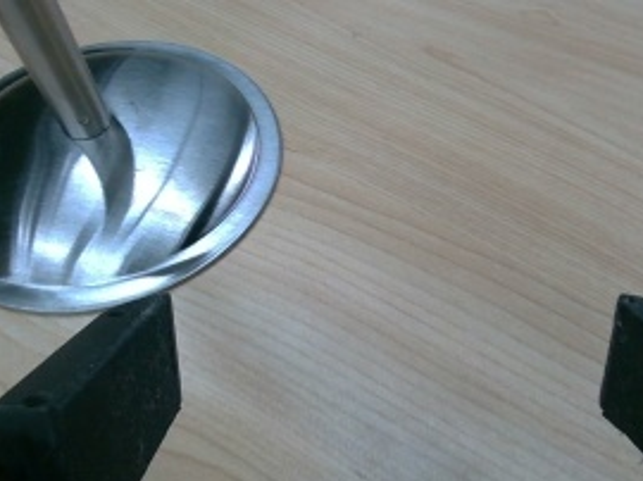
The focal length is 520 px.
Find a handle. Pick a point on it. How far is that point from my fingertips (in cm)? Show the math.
Where the fingertips would meet: pixel (387, 315), depth ≈ 11.2 cm
Handle: pixel (48, 36), depth ≈ 16.4 cm
Ahead = object depth - fingertip depth = 16.4 - 11.2 = 5.2 cm
Right of the fingertips ≈ -10.4 cm
Down from the fingertips ≈ -8.6 cm
Total distance = √(ahead² + right² + down²) = √(5.2² + (-10.4)² + (-8.6)²) = 14.5 cm
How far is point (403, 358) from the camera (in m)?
0.176
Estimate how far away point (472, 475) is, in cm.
15.7
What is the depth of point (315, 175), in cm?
21.6
